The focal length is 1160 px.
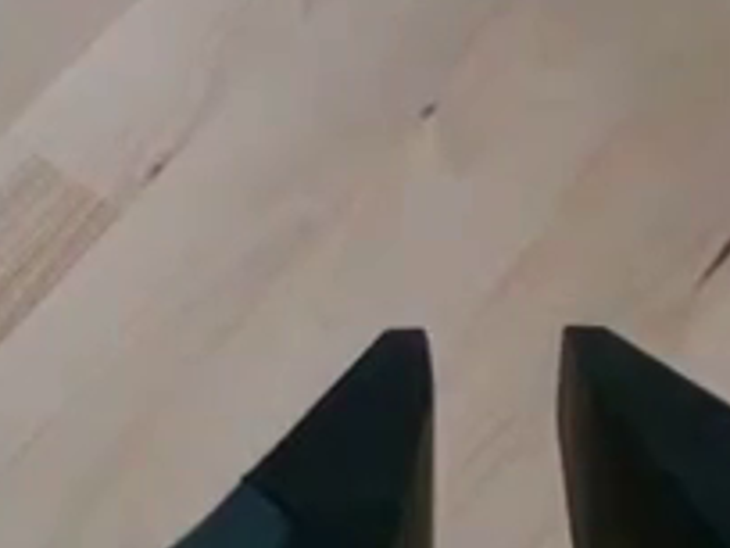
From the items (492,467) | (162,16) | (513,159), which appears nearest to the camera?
(492,467)

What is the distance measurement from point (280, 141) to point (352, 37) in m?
0.04

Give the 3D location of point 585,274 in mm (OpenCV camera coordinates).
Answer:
(56, 0, 290)

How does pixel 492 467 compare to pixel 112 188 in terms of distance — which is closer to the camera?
pixel 492 467

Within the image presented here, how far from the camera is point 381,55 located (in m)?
0.33

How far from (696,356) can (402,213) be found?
83mm

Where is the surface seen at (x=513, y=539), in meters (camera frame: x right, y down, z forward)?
(0.034, 0.059, 0.261)

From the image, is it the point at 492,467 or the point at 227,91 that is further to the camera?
the point at 227,91

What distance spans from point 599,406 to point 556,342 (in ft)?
0.62

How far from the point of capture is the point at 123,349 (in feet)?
0.96

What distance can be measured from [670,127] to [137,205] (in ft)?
0.48

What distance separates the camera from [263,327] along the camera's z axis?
292 millimetres

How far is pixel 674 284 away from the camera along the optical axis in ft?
0.94

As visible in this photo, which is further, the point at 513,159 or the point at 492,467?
the point at 513,159

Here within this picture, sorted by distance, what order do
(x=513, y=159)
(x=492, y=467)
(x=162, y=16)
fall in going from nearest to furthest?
(x=492, y=467) < (x=513, y=159) < (x=162, y=16)

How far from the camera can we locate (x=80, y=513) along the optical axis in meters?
0.28

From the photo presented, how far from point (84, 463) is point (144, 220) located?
0.07m

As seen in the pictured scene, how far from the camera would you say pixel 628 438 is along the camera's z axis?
8.8 cm

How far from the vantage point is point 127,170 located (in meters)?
0.32

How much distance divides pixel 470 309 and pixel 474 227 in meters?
0.02

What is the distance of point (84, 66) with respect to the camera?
0.34 meters

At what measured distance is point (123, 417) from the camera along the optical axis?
0.934 feet

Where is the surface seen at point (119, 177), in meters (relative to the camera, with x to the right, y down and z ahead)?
(-0.067, -0.027, 0.317)
